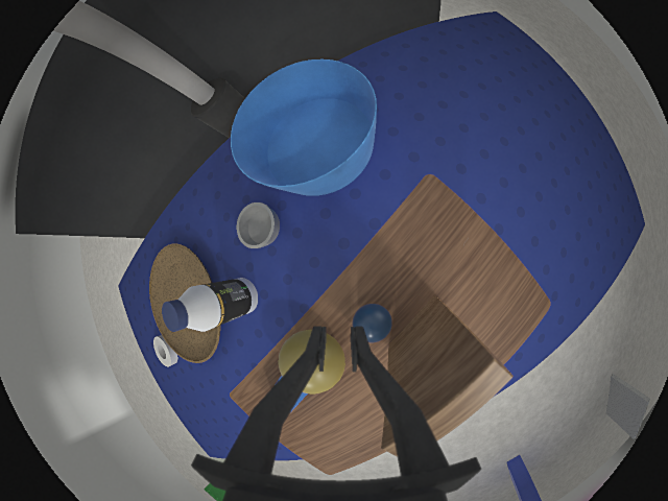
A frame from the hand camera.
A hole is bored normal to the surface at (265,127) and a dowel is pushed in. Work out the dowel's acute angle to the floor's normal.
83 deg
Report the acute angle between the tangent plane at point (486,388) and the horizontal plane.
0 deg
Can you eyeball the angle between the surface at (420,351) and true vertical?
0 deg
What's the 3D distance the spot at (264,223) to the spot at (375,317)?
17.6 centimetres
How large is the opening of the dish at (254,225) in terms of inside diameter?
4.9 centimetres
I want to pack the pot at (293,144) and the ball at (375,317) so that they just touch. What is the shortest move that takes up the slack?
12.7 centimetres
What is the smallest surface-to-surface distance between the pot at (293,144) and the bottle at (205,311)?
12.2 centimetres
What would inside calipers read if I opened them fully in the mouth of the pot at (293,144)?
15.7 centimetres
